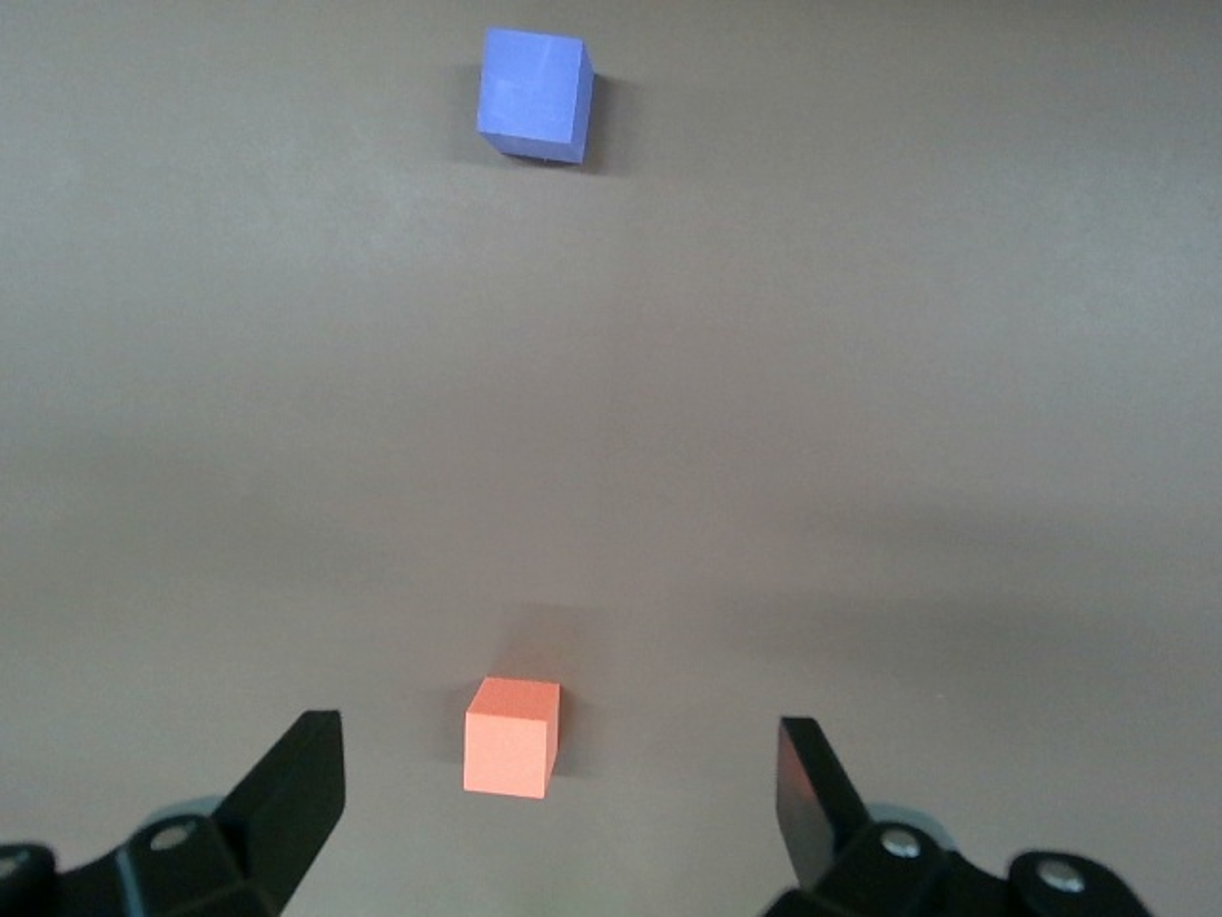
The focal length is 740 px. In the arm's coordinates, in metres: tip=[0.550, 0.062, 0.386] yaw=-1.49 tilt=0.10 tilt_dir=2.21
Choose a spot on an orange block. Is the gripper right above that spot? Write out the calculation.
Orange block: at (514, 734)
Where the gripper would land: (638, 455)
Gap right in the image ≈ -0.089 m
Gap up in the image ≈ -0.197 m
Image right, in the arm's axes = (cos(yaw), sin(yaw)) = (cos(-1.49), sin(-1.49)) = (0.081, -0.997)
Image up, in the arm's axes = (-sin(yaw), cos(yaw)) = (0.997, 0.081)
Move = gap right · image right + gap up · image up = -0.089 · (0.081, -0.997) + (-0.197) · (0.997, 0.081) = (-0.204, 0.073) m
New position = tip + move = (0.550, 0.062) + (-0.204, 0.073) = (0.346, 0.135) m
Distance to move = √((-0.204)² + 0.073²) = 0.217 m
Lined up (within 0.02 m)? 0.217 ≥ 0.02, so no
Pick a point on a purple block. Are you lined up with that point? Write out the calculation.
Purple block: at (533, 96)
Where the gripper would land: (638, 455)
Gap right in the image ≈ -0.060 m
Gap up in the image ≈ 0.231 m
Image right, in the arm's axes = (cos(yaw), sin(yaw)) = (cos(-1.49), sin(-1.49)) = (0.081, -0.997)
Image up, in the arm's axes = (-sin(yaw), cos(yaw)) = (0.997, 0.081)
Move = gap right · image right + gap up · image up = -0.060 · (0.081, -0.997) + 0.231 · (0.997, 0.081) = (0.225, 0.079) m
New position = tip + move = (0.550, 0.062) + (0.225, 0.079) = (0.775, 0.141) m
Distance to move = √(0.225² + 0.079²) = 0.238 m
Lined up (within 0.02 m)? 0.238 ≥ 0.02, so no
